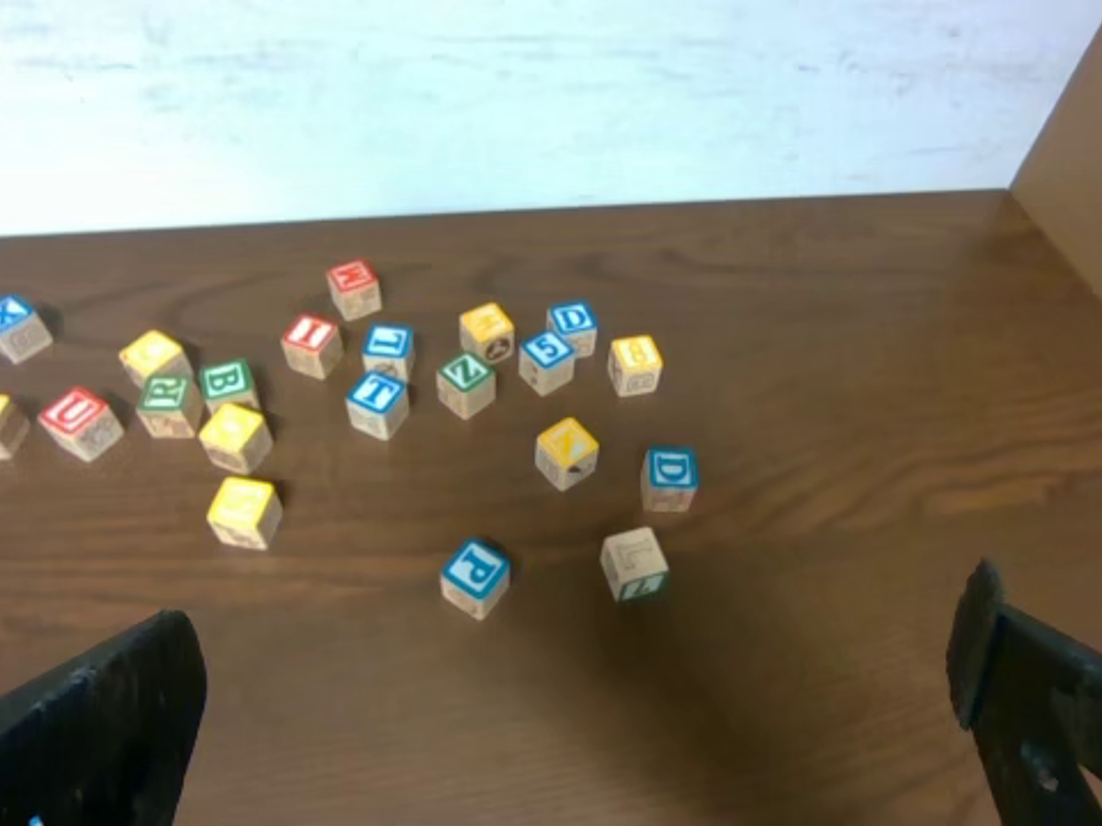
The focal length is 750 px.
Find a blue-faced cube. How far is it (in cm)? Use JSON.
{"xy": [377, 398], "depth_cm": 49.2}
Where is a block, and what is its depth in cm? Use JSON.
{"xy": [10, 322], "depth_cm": 50.6}
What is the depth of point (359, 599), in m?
0.440
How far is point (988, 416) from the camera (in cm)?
57.1
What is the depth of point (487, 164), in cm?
62.8
